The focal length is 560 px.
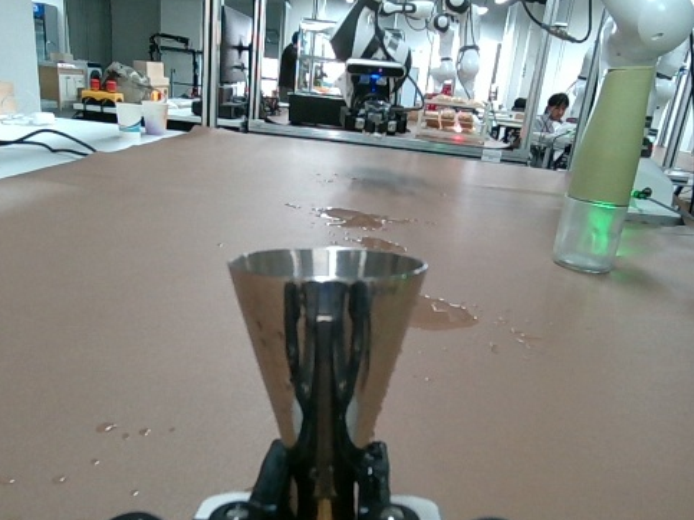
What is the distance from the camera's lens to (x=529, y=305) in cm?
52.5

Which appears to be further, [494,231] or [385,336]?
[494,231]

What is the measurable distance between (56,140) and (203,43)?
0.61 meters

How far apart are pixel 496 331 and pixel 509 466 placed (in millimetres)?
184

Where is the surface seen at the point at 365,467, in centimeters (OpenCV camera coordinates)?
(0.5, 5.4, 14.3)

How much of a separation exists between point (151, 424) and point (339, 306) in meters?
0.22

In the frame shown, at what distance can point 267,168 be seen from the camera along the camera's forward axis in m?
1.15

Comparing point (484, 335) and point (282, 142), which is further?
point (282, 142)

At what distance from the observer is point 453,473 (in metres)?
0.28

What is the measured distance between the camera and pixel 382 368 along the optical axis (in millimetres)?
117

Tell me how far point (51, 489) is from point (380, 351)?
7.89 inches

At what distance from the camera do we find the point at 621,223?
0.65 meters

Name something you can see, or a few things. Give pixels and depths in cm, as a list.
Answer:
- steel cone cup (326,339): 10.8 cm

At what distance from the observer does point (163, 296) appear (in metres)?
0.46

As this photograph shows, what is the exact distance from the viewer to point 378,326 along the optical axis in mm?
110

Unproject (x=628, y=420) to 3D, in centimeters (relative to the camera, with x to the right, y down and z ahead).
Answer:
(17.7, 10.1, 34.0)

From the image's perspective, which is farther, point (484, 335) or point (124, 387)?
point (484, 335)

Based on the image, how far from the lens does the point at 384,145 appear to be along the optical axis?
2.35 meters
